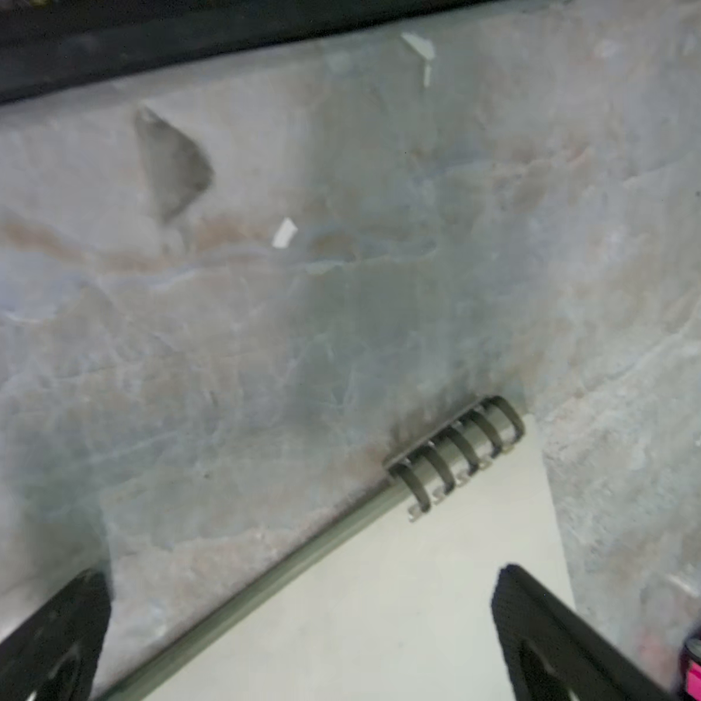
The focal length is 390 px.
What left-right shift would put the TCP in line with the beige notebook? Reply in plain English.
The left/right displacement of the beige notebook relative to the tool tip is 2.7 cm right.
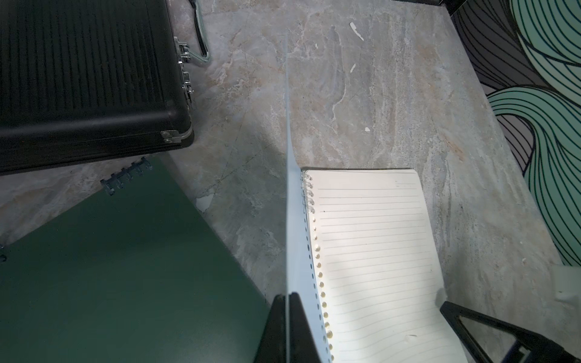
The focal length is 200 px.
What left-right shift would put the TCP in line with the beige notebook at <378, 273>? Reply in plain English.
The left/right displacement of the beige notebook at <378, 273> relative to the tool tip is 11.1 cm right.
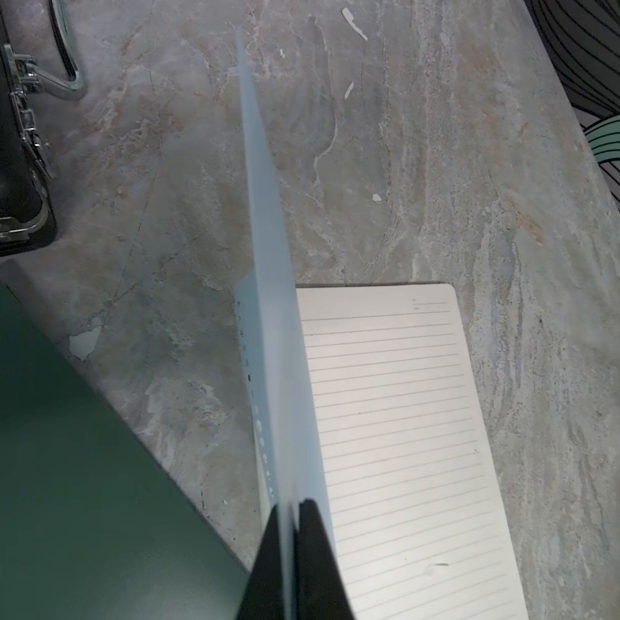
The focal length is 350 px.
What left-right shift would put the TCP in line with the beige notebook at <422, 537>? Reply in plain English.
The left/right displacement of the beige notebook relative to the tool tip is 8.8 cm right.
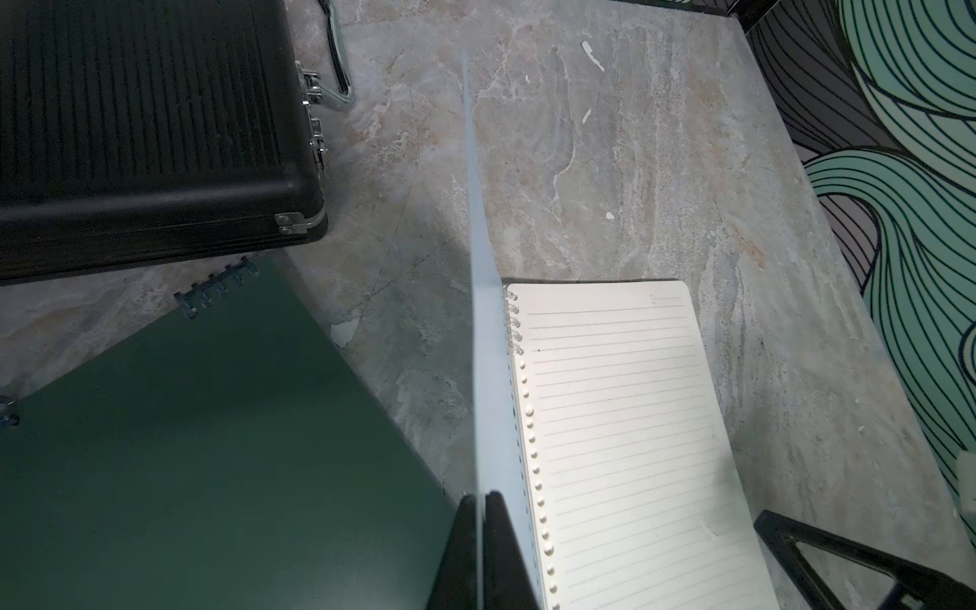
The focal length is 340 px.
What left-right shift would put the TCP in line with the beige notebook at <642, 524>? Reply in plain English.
The left/right displacement of the beige notebook at <642, 524> relative to the tool tip is 11.5 cm right.
